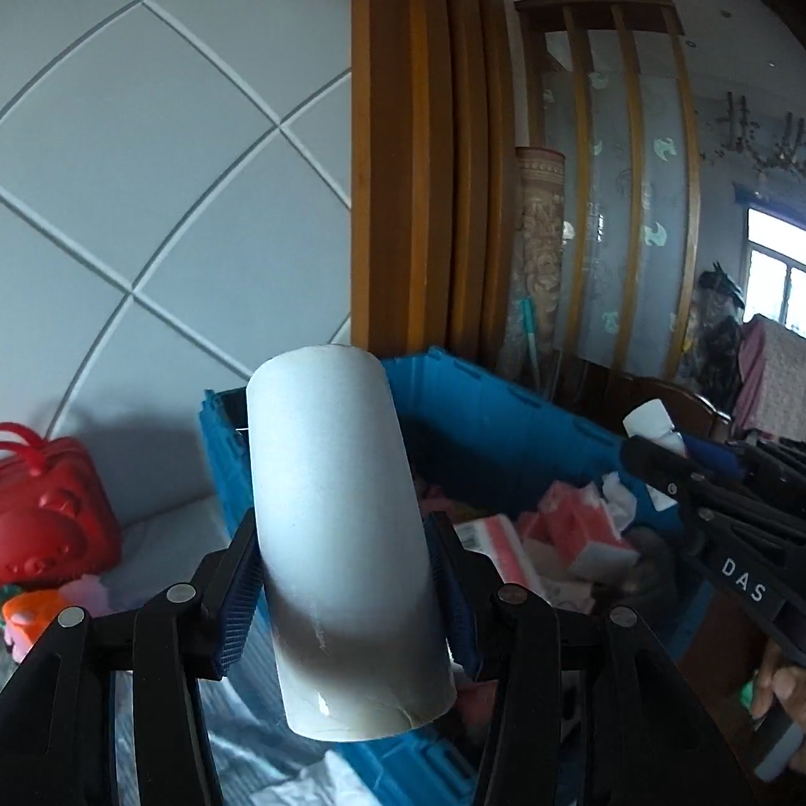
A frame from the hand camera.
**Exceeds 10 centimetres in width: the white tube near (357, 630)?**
Nope

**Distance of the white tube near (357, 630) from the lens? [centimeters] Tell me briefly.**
The distance between the lens and the white tube near (357, 630) is 8.0 centimetres.

